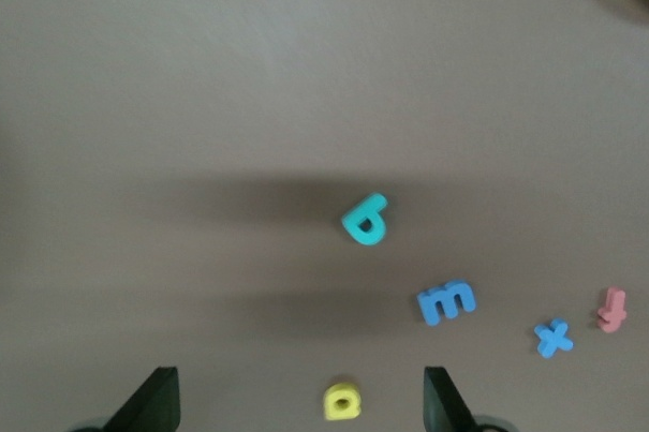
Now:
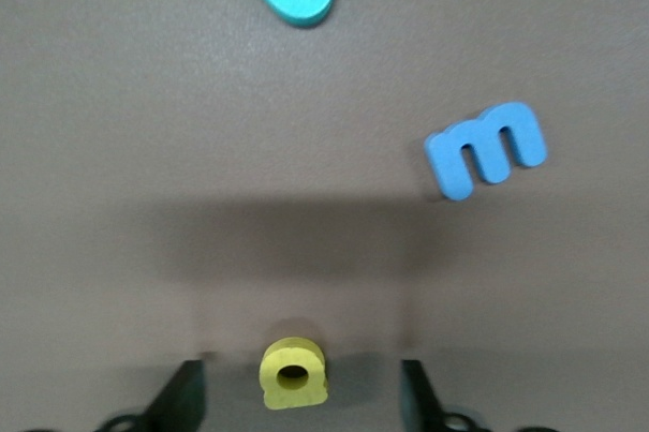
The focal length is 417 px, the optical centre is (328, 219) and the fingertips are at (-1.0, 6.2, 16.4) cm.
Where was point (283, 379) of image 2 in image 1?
[336, 405]
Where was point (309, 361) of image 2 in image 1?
[350, 397]
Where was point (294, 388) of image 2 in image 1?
[342, 409]
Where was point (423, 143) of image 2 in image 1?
[416, 297]
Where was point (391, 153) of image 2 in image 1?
[400, 300]
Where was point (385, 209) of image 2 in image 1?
[395, 326]
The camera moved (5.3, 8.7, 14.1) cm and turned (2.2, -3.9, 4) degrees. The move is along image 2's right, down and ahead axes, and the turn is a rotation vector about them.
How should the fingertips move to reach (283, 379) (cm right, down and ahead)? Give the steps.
Match in image 1: (336, 405)
Lens distortion: small
Without the rotation = (336, 405) rotated by (-2.2, 3.9, -4) degrees = (379, 423)
Parallax in x = 379 - 283 = 96 px
Pixels from centre = 379 - 328 = 51 px
Depth = (focal length * move right - pixels from centre * move ahead) / parallax = (417 * 5.3 - 51 * 14.1) / 96 = (2210.1 - 719.1) / 96 = 1491 / 96 = 15.5 cm
Right of the camera = (x - centre x) * depth / focal length = (283 - 328) * 15.5 / 417 = -1.7 cm
Down from the camera = (y - centre y) * depth / focal length = (379 - 219) * 15.5 / 417 = 5.9 cm
From the fingertips = (right, down, depth) - fingertips = (-1.7, 5.9, 15.5) - (-1.0, 6.2, 16.4) = (-0.7, -0.3, -0.9) cm
Would closing now pinch that exact spot? yes
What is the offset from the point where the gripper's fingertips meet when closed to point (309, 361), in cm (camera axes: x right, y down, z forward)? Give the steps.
Match in image 1: (350, 397)
Lens distortion: small
Without the rotation = (350, 397) rotated by (-2.2, 3.9, -4) degrees = (393, 415)
Parallax in x = 393 - 309 = 84 px
Pixels from centre = 393 - 328 = 65 px
Depth = (focal length * move right - pixels from centre * move ahead) / parallax = (417 * 5.3 - 65 * 14.1) / 84 = (2210.1 - 916.5) / 84 = 1293.6 / 84 = 15.4 cm
Right of the camera = (x - centre x) * depth / focal length = (309 - 328) * 15.4 / 417 = -0.7 cm
Down from the camera = (y - centre y) * depth / focal length = (361 - 219) * 15.4 / 417 = 5.2 cm
From the fingertips = (right, down, depth) - fingertips = (-0.7, 5.2, 15.4) - (-1.0, 6.2, 16.4) = (0.3, -1.0, -1.0) cm
Would closing now pinch that exact spot? maybe
